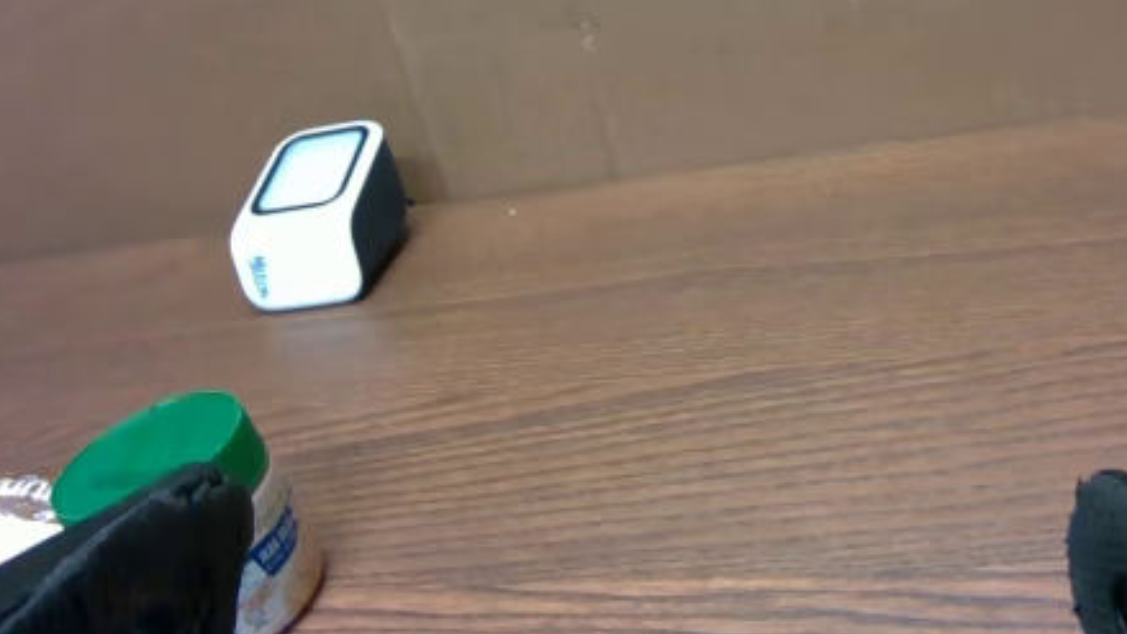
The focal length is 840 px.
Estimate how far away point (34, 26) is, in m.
0.682
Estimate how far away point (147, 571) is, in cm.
7.8
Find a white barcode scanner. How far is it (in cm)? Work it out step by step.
Pixel: (319, 229)
Edge pixels: (233, 231), (405, 202)
Apparent span = sqrt((405 - 233)**2 + (231 - 202)**2) = 174 px
Real span ~ 11.7 cm
Distance from the camera = focal length * real span / apparent span = 840 * 11.7 / 174 = 56.5 cm
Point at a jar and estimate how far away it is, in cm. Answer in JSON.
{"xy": [196, 427], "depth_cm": 31.1}
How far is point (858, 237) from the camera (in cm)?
50.1
